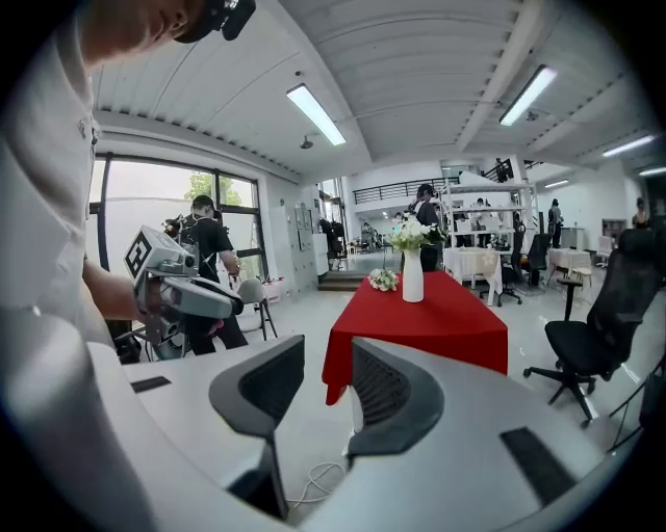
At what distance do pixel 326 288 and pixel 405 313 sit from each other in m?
3.042

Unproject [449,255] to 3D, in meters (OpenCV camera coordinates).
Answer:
(1.807, -0.111, 2.071)

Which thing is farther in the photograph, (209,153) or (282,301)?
(282,301)

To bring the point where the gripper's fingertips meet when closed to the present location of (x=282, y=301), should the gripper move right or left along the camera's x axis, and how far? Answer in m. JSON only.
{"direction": "left", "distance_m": 0.929}

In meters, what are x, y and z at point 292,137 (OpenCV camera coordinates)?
(-0.631, -2.102, 2.203)

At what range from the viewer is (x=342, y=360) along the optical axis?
515 millimetres

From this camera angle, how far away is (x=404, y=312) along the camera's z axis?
0.583 m

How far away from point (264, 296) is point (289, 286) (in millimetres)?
1560

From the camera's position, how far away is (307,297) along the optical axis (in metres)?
3.150

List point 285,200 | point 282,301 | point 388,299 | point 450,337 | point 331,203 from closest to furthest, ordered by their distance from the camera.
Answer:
point 450,337 < point 388,299 < point 282,301 < point 285,200 < point 331,203

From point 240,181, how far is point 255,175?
32.1cm

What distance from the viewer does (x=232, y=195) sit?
2.564 metres

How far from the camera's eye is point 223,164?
6.838 ft

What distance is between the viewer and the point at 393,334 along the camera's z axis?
0.458 meters

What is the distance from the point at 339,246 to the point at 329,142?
2.609 m

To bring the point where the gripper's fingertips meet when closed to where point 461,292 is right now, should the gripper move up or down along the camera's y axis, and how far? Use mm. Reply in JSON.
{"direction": "down", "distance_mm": 97}

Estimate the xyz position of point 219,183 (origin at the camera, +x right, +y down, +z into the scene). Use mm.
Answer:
(-1925, -1368, 2218)

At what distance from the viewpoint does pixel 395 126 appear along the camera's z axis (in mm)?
2031

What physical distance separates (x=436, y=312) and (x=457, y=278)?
1.779m

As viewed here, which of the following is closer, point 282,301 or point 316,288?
point 282,301

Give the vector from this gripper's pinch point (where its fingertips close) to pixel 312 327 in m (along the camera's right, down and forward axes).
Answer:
(-0.232, 0.828, 1.908)

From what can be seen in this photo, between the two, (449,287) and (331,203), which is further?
(331,203)

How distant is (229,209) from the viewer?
98.08 inches

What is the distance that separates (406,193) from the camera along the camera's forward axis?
21.405ft

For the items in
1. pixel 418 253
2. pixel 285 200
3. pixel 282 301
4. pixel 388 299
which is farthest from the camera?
pixel 285 200

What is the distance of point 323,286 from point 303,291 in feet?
1.844

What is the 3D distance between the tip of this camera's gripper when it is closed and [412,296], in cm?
66.9
